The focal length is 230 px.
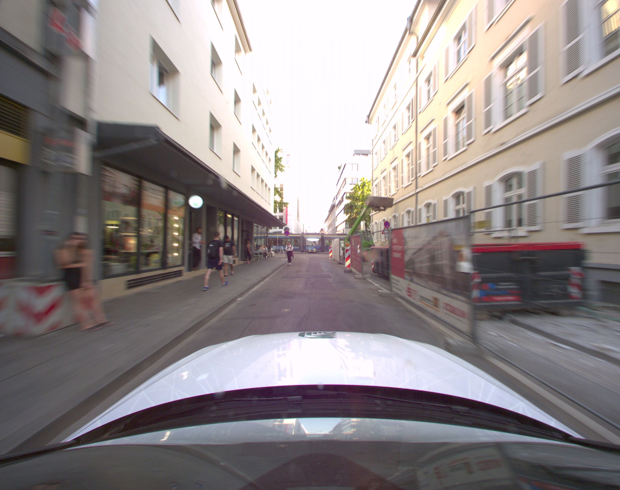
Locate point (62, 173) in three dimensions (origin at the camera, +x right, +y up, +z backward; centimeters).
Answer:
(-455, 125, -419)

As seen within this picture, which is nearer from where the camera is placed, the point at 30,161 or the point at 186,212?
the point at 30,161

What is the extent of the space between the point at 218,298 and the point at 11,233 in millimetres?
3705

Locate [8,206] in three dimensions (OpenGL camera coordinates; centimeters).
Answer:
(-502, 60, -380)

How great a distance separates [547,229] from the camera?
6.75 metres

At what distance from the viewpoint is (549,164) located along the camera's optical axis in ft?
22.0

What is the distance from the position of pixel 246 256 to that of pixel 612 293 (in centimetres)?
1759

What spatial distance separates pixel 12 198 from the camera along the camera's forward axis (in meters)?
3.84

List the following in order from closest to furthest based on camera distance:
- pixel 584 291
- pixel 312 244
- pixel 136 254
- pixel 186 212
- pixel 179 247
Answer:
pixel 584 291, pixel 136 254, pixel 186 212, pixel 179 247, pixel 312 244

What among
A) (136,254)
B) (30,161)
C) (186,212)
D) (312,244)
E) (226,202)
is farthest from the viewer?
(312,244)

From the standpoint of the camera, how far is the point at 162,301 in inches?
218

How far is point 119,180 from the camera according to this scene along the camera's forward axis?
226 inches

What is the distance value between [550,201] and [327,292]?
22.7ft

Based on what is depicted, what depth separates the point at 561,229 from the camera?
6.33 metres

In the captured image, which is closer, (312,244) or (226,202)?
(226,202)

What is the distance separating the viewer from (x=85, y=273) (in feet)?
12.9

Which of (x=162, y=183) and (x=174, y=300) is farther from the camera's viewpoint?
(x=162, y=183)

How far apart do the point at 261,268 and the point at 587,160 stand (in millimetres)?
12861

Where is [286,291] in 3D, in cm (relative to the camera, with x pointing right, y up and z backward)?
(-85, -147, -716)

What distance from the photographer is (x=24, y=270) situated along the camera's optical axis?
3.93 meters

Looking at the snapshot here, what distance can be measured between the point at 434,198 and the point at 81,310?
14502 millimetres

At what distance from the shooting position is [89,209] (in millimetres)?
4980

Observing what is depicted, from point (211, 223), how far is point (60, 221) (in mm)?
7140
